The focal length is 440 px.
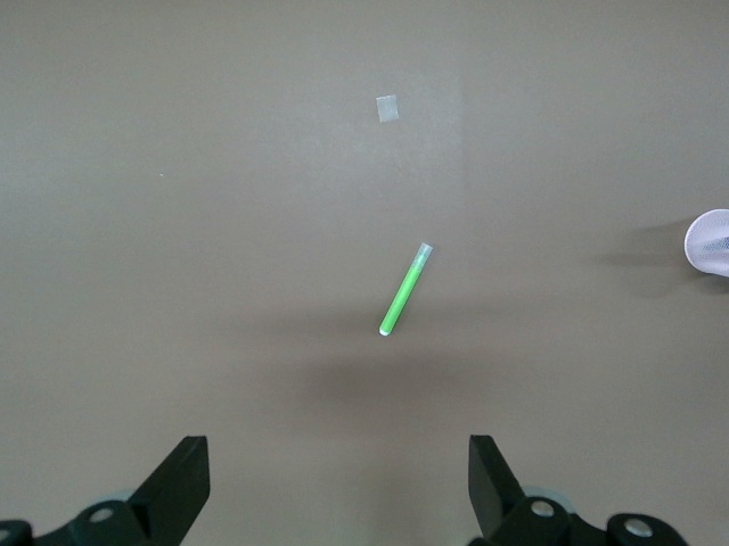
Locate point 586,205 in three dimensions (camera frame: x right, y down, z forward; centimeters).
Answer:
(27.3, -9.1, 55.0)

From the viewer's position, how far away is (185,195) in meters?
0.569

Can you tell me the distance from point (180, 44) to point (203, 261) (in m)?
0.269

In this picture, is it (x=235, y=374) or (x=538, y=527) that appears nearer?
(x=538, y=527)

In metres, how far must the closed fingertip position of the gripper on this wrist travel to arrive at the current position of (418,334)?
0.428

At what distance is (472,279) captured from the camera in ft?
1.872

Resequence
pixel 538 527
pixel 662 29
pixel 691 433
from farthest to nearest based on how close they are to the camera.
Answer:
pixel 691 433 → pixel 662 29 → pixel 538 527

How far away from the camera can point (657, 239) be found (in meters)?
0.552

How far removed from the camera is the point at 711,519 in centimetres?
60.9

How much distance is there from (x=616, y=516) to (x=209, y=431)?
0.613m

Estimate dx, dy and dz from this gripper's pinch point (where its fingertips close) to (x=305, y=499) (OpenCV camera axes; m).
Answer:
(-0.079, 0.257, 0.466)

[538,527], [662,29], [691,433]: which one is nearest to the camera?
[538,527]

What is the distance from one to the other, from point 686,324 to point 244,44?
2.177ft

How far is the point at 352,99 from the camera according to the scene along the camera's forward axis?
542mm

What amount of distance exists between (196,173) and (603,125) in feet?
1.675

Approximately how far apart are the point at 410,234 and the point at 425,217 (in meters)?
0.028

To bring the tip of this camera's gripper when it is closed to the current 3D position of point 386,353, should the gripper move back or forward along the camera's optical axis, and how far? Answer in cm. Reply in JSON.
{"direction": "forward", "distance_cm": 42.7}

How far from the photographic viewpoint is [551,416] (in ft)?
1.953

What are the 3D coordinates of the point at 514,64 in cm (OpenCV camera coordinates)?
(17.6, -25.8, 52.7)

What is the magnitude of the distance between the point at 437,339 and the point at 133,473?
0.481 m

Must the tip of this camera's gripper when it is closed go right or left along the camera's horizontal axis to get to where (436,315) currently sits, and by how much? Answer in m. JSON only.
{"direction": "right", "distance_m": 0.101}

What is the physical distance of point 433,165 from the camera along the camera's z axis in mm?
550

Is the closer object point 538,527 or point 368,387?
point 538,527

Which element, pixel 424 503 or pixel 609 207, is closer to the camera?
pixel 609 207

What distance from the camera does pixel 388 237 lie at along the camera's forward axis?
22.32 inches

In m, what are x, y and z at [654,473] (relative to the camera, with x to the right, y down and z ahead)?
(0.394, 0.270, 0.602)

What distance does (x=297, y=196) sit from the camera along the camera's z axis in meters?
0.564
